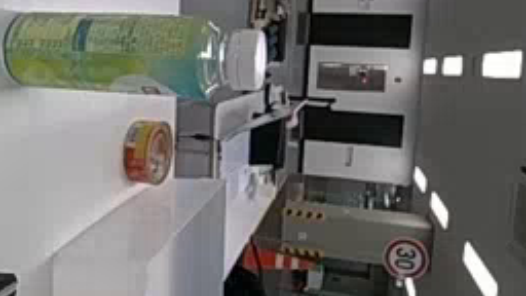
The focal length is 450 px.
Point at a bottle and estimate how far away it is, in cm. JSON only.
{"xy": [153, 54], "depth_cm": 28.5}
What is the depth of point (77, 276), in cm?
38.1
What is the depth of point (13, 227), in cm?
34.0
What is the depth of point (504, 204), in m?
4.432
